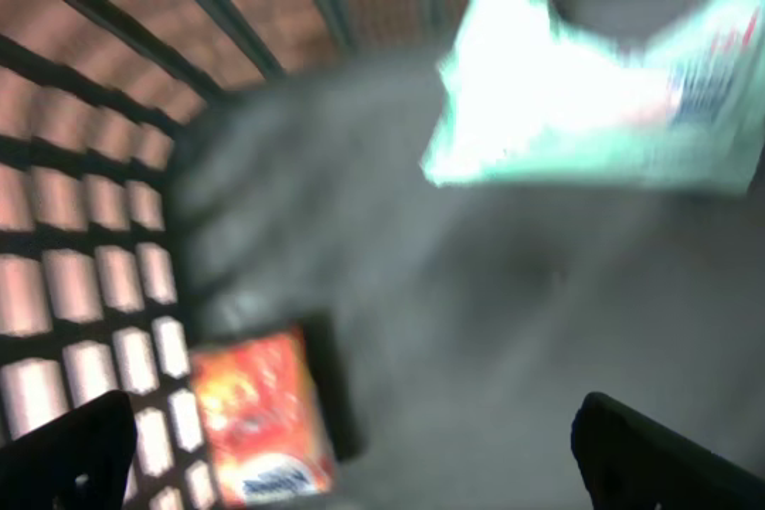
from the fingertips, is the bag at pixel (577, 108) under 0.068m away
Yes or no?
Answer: No
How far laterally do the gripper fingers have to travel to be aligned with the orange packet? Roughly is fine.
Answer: 0.04m left
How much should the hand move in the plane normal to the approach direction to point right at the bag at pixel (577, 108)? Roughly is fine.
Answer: 0.09m right, then 0.05m up
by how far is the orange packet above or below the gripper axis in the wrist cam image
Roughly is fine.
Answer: 0.09m down
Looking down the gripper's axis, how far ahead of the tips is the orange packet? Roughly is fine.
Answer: 0.07m
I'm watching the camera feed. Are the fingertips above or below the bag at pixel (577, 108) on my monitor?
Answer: Below
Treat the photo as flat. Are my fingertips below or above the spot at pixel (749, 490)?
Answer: Above
